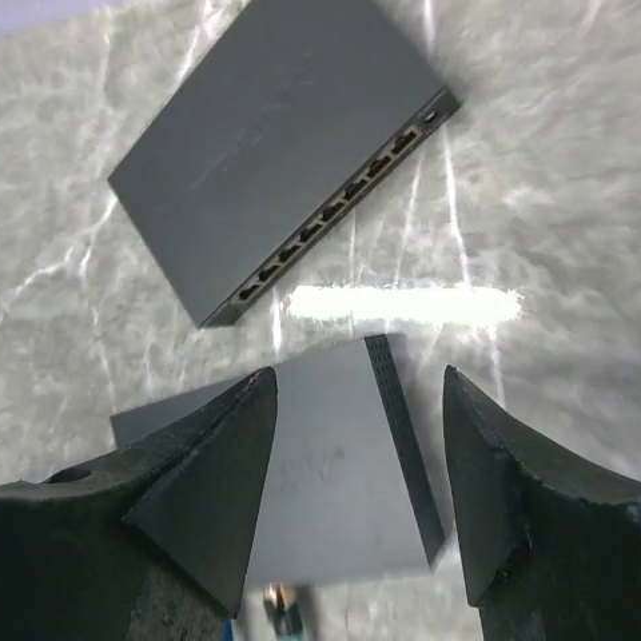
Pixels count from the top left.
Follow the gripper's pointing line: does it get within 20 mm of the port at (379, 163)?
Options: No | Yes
Yes
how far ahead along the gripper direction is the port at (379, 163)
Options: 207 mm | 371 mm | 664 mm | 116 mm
116 mm
